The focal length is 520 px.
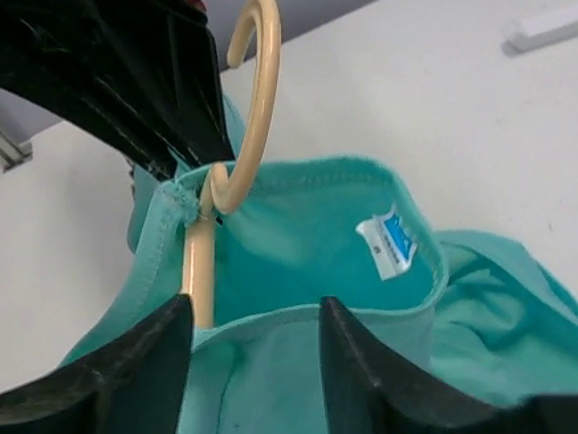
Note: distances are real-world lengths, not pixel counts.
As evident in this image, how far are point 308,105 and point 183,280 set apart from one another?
1.682ft

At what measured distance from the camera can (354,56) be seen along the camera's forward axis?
69.9 cm

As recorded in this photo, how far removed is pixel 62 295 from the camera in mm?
593

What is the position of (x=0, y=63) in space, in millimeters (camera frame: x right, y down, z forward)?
(-107, -57, 191)

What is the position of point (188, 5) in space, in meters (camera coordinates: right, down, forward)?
(-0.043, -0.089, 0.223)

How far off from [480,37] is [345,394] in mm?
649

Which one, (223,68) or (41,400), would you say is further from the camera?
(223,68)

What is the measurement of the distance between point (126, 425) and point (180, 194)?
0.366 feet

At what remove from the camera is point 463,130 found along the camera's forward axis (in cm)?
57.6

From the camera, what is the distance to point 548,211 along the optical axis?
19.42 inches

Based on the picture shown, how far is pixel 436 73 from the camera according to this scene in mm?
639

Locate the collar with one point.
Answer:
[276,324]

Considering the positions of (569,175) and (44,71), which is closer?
(44,71)

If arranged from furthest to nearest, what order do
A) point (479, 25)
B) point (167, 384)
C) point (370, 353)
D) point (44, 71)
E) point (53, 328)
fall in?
point (479, 25) > point (53, 328) > point (44, 71) > point (167, 384) > point (370, 353)

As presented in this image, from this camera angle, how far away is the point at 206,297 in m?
0.18

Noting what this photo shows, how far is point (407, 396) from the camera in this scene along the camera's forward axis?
7.7 centimetres

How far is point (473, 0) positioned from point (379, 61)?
0.15m

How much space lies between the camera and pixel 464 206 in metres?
0.52
